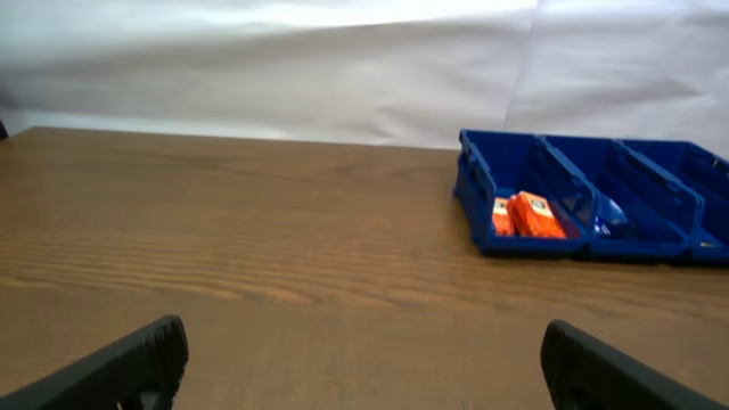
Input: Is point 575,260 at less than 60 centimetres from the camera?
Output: yep
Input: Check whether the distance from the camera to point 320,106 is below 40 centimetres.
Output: nope
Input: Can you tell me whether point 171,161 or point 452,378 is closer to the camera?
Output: point 452,378
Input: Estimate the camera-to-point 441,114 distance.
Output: 57.0 centimetres
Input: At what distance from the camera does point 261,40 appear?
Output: 52.9 centimetres
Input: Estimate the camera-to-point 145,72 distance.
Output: 56.5 centimetres
